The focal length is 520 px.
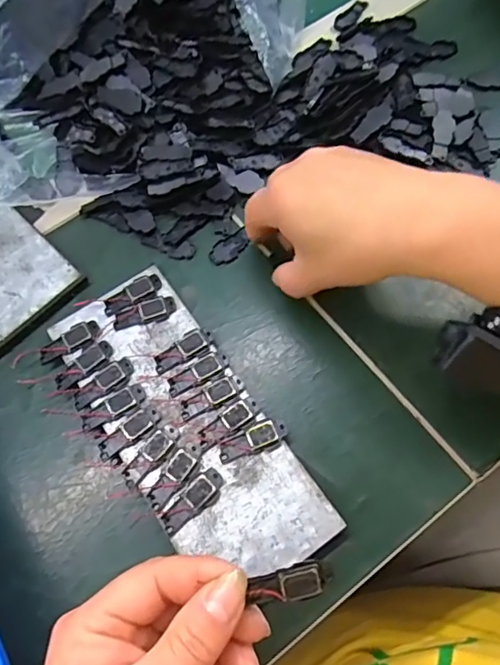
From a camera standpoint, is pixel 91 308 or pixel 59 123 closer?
pixel 91 308

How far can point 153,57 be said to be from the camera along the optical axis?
39.7 cm

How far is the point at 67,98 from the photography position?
39.8cm

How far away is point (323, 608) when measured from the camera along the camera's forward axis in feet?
0.880

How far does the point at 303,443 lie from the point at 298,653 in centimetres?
19.0

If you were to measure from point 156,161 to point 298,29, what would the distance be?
16.6 cm

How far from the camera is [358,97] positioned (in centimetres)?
38.6

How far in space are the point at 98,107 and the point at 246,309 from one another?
19.7 centimetres

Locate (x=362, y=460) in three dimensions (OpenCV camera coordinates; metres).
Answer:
(0.063, 0.072, 0.292)

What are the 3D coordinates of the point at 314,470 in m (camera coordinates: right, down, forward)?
(0.036, 0.077, 0.290)

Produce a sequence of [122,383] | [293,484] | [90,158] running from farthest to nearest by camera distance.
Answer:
[90,158] > [122,383] > [293,484]

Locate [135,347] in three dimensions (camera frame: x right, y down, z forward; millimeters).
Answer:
(-70, 9, 319)

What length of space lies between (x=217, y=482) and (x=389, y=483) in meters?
0.094

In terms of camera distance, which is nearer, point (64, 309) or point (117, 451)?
point (117, 451)

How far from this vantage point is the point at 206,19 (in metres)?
0.425

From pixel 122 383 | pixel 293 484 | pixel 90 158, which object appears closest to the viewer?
pixel 293 484

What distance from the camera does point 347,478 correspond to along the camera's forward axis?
11.34 inches

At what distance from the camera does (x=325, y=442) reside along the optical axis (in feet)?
0.973

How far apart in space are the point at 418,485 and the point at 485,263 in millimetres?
128

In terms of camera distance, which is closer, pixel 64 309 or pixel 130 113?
pixel 64 309

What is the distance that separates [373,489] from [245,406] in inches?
3.29

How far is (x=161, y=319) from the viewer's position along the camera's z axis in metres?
0.326

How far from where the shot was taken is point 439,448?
293 millimetres
